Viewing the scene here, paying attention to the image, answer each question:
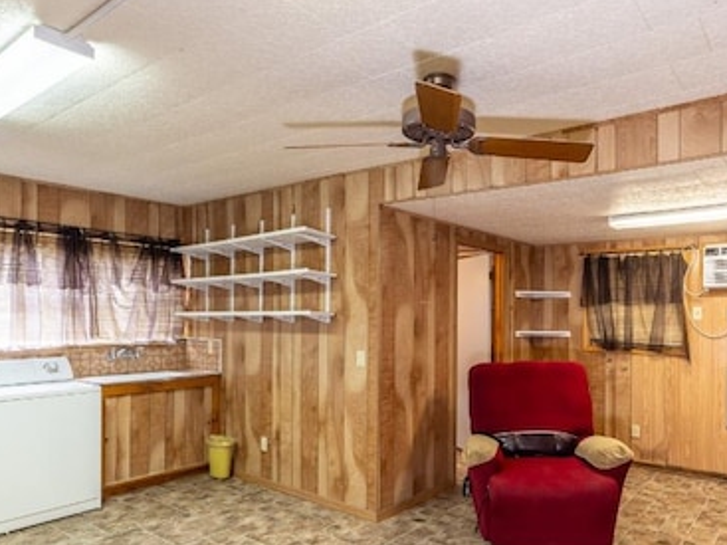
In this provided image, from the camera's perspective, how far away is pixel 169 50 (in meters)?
2.32

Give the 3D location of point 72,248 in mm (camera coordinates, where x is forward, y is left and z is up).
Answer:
(4766, 2298, 165)

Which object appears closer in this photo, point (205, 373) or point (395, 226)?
point (395, 226)

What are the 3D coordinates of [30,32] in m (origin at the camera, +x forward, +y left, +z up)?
(2.21, 1.16, 0.84)

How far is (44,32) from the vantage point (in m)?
2.20

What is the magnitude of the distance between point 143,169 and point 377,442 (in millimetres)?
2524

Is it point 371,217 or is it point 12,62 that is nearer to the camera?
point 12,62

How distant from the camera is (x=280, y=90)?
8.61 feet

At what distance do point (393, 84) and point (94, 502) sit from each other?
11.9ft

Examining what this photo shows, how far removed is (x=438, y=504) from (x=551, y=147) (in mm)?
2819

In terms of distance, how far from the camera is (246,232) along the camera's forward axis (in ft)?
15.9

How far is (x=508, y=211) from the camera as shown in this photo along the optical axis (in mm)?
3842

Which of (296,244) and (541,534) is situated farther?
(296,244)

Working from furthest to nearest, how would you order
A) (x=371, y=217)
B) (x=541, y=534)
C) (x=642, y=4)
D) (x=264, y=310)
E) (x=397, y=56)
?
(x=264, y=310), (x=371, y=217), (x=541, y=534), (x=397, y=56), (x=642, y=4)

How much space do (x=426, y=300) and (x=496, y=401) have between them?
0.94 m

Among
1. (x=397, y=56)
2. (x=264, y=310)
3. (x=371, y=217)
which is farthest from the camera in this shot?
(x=264, y=310)

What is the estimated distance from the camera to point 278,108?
9.33 ft

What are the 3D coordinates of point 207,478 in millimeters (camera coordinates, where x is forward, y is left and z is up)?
(4781, 1325, -1791)

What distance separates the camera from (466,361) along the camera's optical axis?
534cm

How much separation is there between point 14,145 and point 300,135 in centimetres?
180

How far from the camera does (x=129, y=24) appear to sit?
214 centimetres

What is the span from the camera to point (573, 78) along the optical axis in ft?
7.52

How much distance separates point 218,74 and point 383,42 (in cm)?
79
